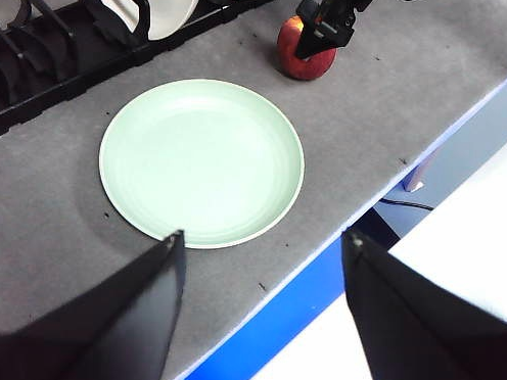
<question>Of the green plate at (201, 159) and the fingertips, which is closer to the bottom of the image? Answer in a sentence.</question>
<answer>The fingertips are nearer the bottom of the image than the green plate at (201, 159).</answer>
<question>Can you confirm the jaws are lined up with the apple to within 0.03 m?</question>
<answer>No</answer>
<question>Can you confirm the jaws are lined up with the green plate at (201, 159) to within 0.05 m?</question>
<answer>No</answer>
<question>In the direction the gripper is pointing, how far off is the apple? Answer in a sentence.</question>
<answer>The apple lies ahead of the gripper tips, along the gripper axis, by 0.436 m.</answer>
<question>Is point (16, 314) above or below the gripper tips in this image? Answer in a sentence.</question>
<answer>Point (16, 314) appears below the gripper tips in the image.</answer>
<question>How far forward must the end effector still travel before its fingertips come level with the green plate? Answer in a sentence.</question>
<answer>The forward distance from the fingertips along the gripper's axis to the green plate is 0.329 m.</answer>
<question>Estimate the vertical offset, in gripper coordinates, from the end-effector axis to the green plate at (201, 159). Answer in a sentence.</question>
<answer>The gripper's vertical error to the green plate at (201, 159), expressed in its own frame, is 0.104 m down.</answer>
